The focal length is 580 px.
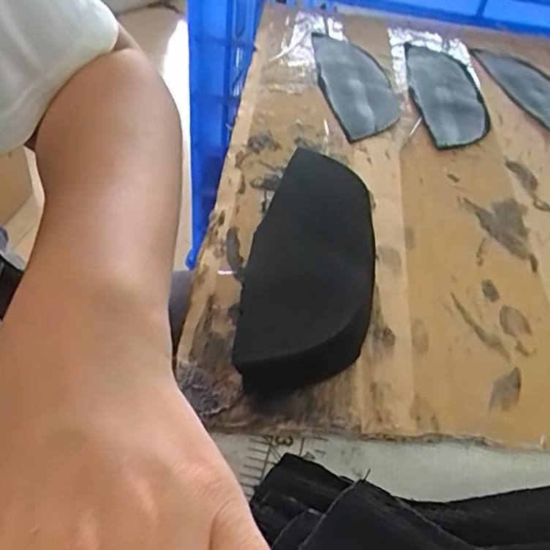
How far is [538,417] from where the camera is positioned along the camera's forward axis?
0.669 ft

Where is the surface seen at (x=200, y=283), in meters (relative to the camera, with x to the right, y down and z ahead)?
(-0.031, 0.004, 0.240)

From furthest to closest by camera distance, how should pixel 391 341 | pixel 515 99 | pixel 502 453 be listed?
pixel 515 99 → pixel 391 341 → pixel 502 453

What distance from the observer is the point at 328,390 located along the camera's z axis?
0.20m

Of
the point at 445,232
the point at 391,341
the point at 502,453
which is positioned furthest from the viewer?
the point at 445,232

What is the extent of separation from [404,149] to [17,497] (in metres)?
0.26

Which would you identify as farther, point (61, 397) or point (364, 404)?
point (364, 404)

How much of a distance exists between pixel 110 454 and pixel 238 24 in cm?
49.2

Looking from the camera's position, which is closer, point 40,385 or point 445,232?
point 40,385

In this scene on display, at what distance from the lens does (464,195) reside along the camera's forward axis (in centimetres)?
29.9

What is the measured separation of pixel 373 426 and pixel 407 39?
0.33 meters

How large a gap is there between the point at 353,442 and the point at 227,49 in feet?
1.55

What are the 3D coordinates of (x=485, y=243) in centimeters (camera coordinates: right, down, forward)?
(9.9, -1.5, 27.1)

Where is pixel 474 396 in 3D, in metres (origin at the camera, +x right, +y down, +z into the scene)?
(0.072, 0.044, 0.208)

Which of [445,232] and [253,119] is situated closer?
[445,232]

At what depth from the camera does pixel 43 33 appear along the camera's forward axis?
263mm

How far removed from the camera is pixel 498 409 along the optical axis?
0.20 m

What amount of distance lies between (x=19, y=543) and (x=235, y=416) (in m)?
0.08

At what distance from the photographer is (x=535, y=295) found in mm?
246

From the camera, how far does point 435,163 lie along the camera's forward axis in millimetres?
321

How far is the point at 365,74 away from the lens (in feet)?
1.29

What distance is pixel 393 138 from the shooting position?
33.3 centimetres

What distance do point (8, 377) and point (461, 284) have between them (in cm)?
18.0
